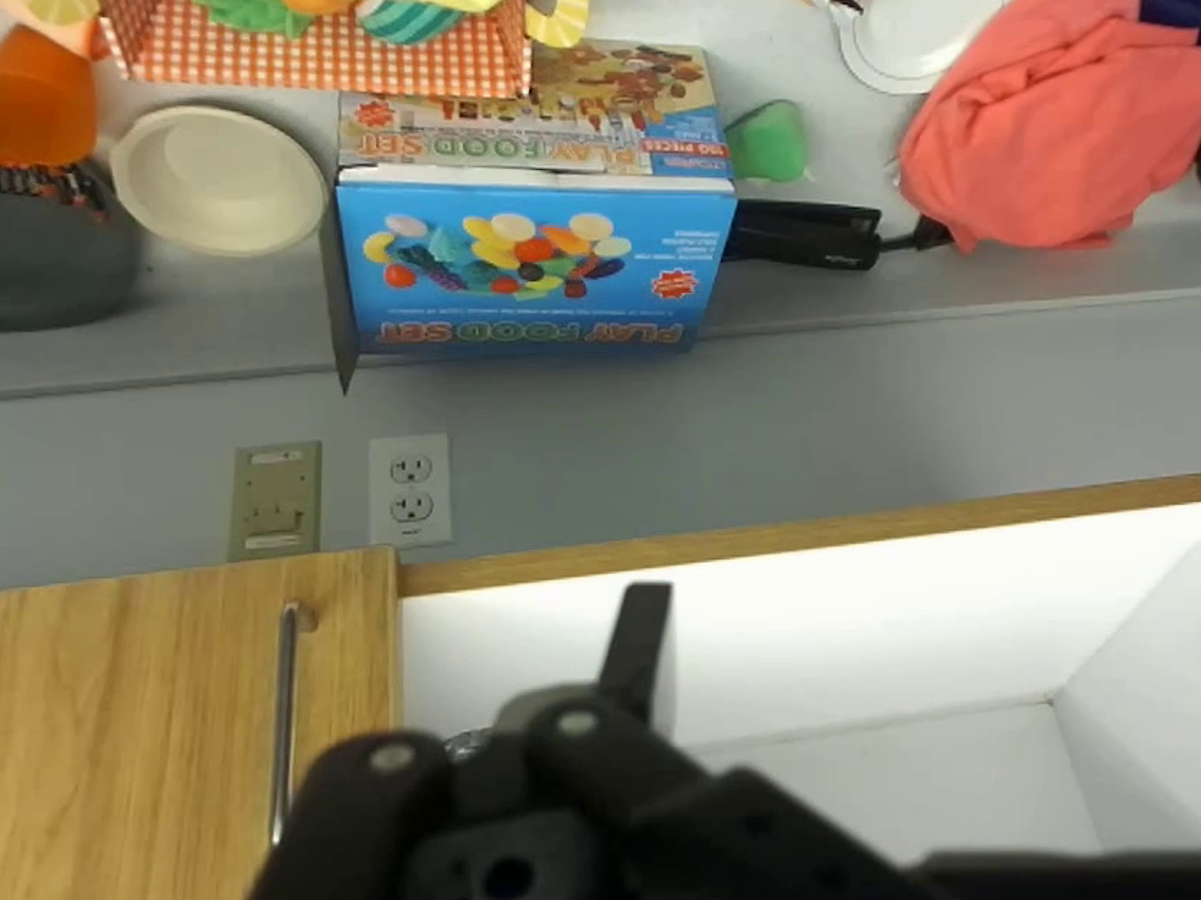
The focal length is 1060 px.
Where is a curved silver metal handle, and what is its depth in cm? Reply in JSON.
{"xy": [289, 616], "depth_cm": 43.6}
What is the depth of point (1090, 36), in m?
0.884
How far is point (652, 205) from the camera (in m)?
0.765
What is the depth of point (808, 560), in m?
0.531
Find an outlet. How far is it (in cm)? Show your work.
Pixel: (410, 462)
Edges: (369, 492), (449, 490)
Size in pixels = √((449 − 369)² + (492 − 490)²) = 80 px
True size ≈ 6.6 cm
Distance = focal length × true size ÷ size in pixels = 1060 × 6.6 ÷ 80 = 87.5 cm
